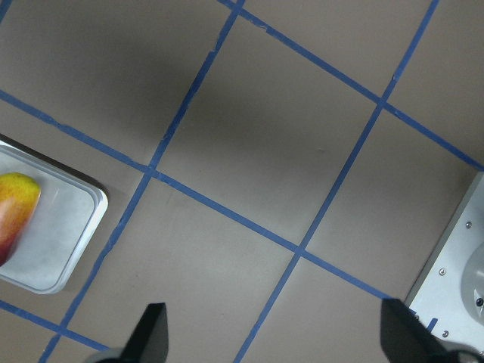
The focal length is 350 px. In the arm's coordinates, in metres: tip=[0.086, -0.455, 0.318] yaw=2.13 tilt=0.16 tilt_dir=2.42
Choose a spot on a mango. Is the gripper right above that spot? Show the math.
Mango: pixel (19, 189)
Where the gripper would land: (219, 209)
Gap right in the image ≈ -0.224 m
Gap up in the image ≈ 0.040 m
Image right, in the arm's axes = (cos(yaw), sin(yaw)) = (cos(2.13), sin(2.13)) = (-0.531, 0.848)
Image up, in the arm's axes = (-sin(yaw), cos(yaw)) = (-0.848, -0.531)
Move = gap right · image right + gap up · image up = -0.224 · (-0.531, 0.848) + 0.040 · (-0.848, -0.531) = (0.085, -0.211) m
New position = tip + move = (0.086, -0.455) + (0.085, -0.211) = (0.171, -0.666) m
Distance to move = √(0.085² + (-0.211)²) = 0.227 m
Lined up (within 0.02 m)? 0.227 ≥ 0.02, so no
